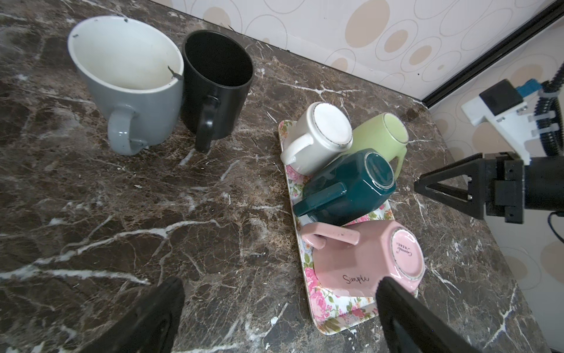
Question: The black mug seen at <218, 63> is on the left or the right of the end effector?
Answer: I'm going with left.

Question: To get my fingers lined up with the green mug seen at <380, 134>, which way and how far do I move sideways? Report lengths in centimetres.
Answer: Something like 16.0 centimetres to the right.

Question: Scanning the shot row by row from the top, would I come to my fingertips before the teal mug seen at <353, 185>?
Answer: No.

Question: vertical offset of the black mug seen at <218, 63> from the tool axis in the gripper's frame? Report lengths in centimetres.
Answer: The gripper should go 9.6 centimetres up.

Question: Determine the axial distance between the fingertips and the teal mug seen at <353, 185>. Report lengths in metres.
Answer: Approx. 0.139 metres.

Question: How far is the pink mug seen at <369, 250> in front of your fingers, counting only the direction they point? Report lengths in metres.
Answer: Roughly 0.087 metres ahead of the tips.

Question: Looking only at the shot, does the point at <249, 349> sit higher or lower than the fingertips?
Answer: In the shot, the point at <249, 349> appears lower than the fingertips.

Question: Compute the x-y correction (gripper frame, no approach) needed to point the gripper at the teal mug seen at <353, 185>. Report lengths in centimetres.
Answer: Move the gripper 8.8 centimetres to the right and 2.4 centimetres down.

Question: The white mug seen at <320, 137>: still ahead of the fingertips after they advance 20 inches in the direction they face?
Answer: No.

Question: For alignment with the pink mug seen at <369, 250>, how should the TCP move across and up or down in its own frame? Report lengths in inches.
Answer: The alignment correction needed for the pink mug seen at <369, 250> in gripper coordinates is 3.7 inches to the right and 2.6 inches down.

